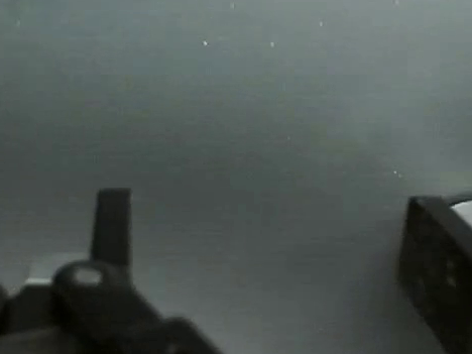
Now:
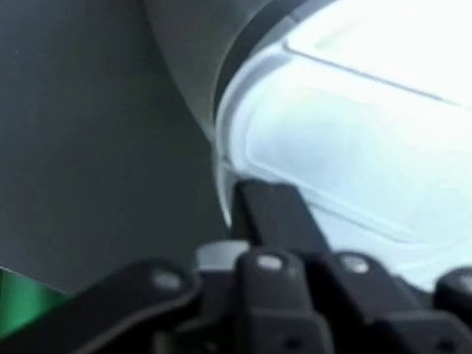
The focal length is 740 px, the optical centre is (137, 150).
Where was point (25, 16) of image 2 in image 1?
[331, 308]
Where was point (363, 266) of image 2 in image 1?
on the gripper
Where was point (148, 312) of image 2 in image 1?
on the gripper
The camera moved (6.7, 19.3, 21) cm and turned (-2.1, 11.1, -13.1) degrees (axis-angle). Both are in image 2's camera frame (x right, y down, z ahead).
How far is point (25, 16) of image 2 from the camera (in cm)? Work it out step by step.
Same point in image 1: (331, 308)
Lens distortion: small
Corrected for the turn = (331, 308) rotated by (2.1, -11.1, 13.1) degrees = (148, 299)
Parallax in y = 299 − 16 = 283 px
Pixels from centre = 299 − 150 = 149 px
Depth = (focal length × move down − pixels from centre × move ahead) ÷ parallax = (740 × 19.3 − 149 × 21) ÷ 283 = (14282 − 3129) ÷ 283 = 11153 ÷ 283 = 39.4 cm
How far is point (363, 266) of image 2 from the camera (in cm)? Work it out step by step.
Same point in image 1: it moves with the camera, so can't triangulate
Depth ≈ 12.7 cm
